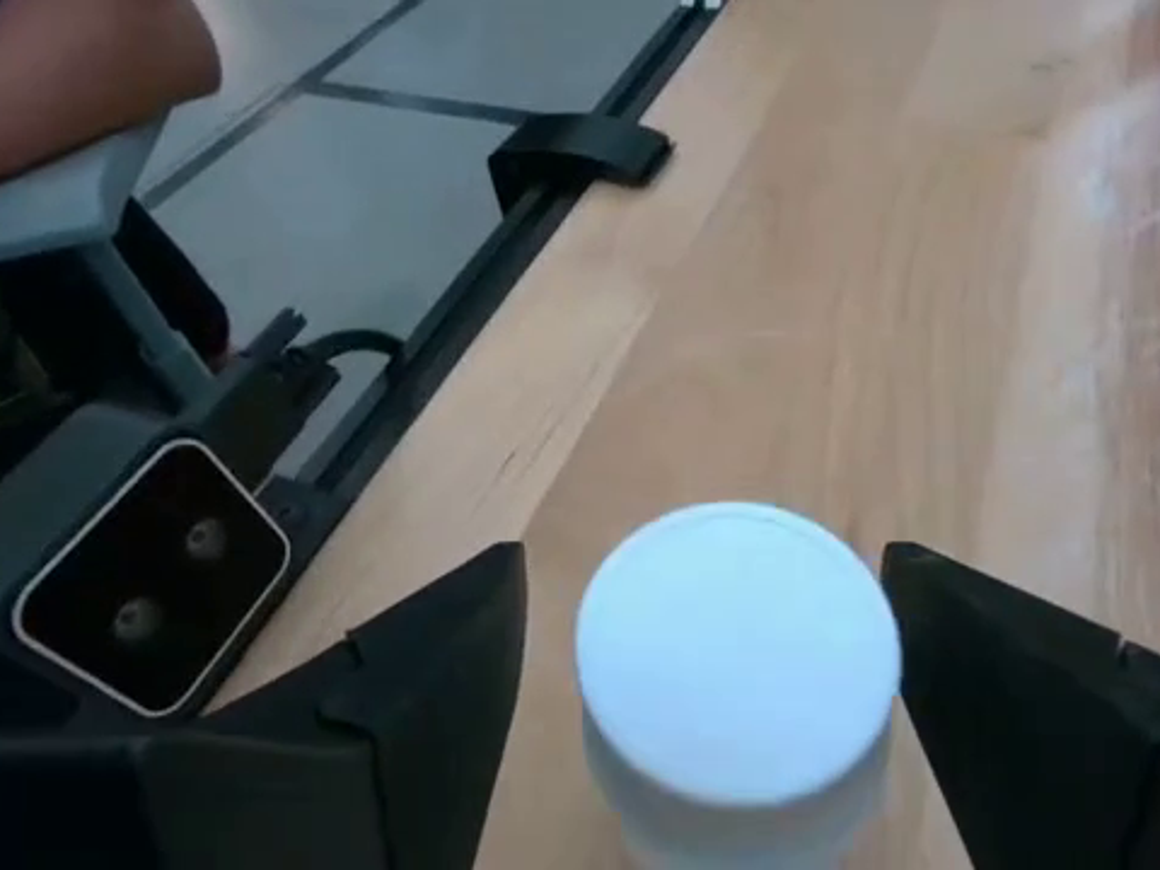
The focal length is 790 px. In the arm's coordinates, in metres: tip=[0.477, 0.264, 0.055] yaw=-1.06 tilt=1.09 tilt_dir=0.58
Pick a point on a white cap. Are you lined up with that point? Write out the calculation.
White cap: pixel (735, 619)
Where the gripper would land if it went straight down: (698, 571)
Error right in the picture ~ 0.004 m
Error up in the picture ~ -0.017 m
Picture right, in the arm's axes = (cos(yaw), sin(yaw)) = (cos(-1.06), sin(-1.06)) = (0.489, -0.872)
Picture up, in the arm's axes = (-sin(yaw), cos(yaw)) = (0.872, 0.489)
Move = error right * picture right + error up * picture up = 0.004 * (0.489, -0.872) + (-0.017) * (0.872, 0.489) = (-0.013, -0.012) m
New position = tip + move = (0.477, 0.264) + (-0.013, -0.012) = (0.464, 0.252) m
Distance to move = sqrt((-0.013)**2 + (-0.012)**2) = 0.018 m
Lined up (within 0.02 m)? 0.018 < 0.02, so yes
